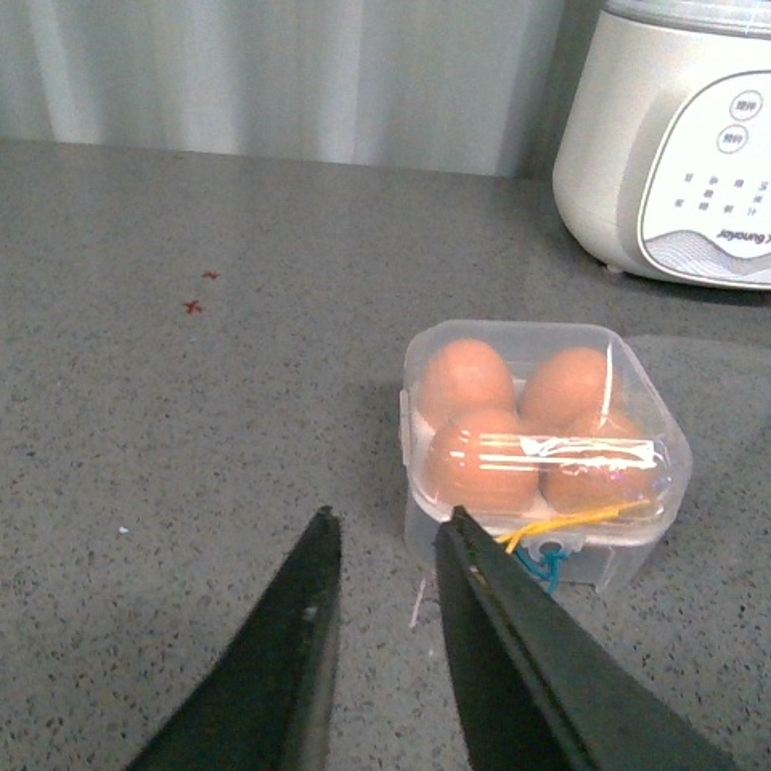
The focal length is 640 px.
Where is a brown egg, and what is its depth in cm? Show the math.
Pixel: (479, 469)
Opposite edges: (426, 460), (529, 460)
Apparent size = 529 - 426 = 103 px
Real size ≈ 3.6 cm
Distance from the camera = focal length * real size / apparent size = 640 * 3.6 / 103 = 22.4 cm
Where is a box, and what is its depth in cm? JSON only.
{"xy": [569, 456], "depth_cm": 22.3}
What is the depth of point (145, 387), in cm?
33.9
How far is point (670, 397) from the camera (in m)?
0.362
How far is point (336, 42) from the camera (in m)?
0.634
